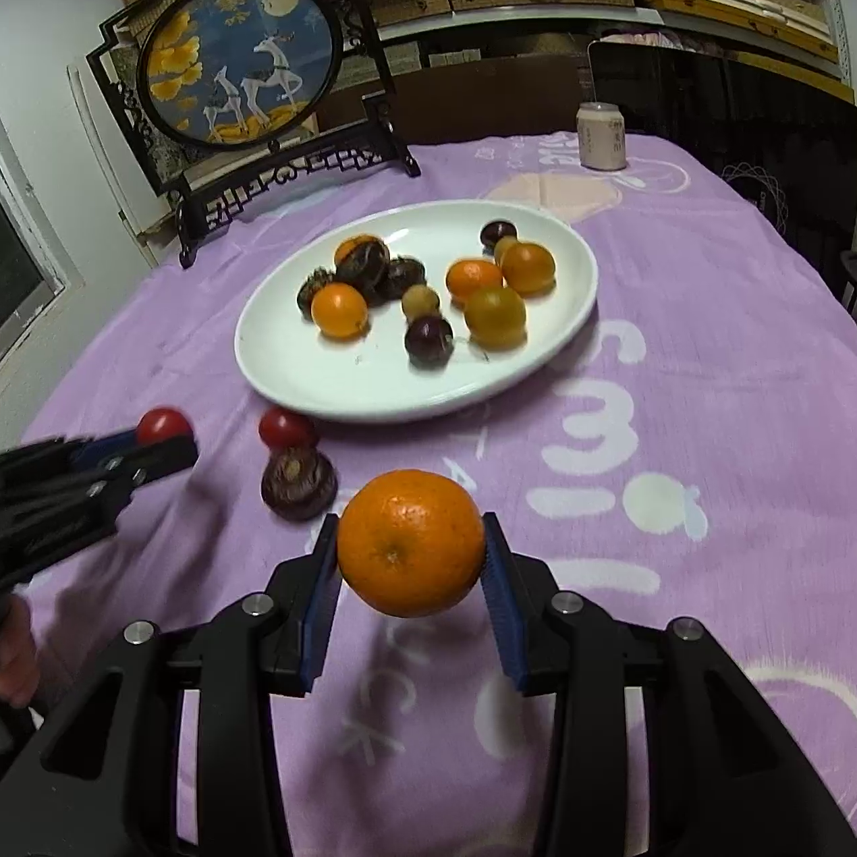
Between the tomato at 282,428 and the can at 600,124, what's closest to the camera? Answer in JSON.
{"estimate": "tomato"}
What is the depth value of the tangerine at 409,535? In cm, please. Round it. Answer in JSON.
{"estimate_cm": 10}
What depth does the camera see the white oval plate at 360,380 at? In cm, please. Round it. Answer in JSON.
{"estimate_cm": 25}
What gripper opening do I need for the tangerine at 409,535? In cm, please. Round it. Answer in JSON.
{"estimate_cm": 4}
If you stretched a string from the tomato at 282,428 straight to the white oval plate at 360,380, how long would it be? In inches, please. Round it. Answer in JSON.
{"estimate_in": 2}
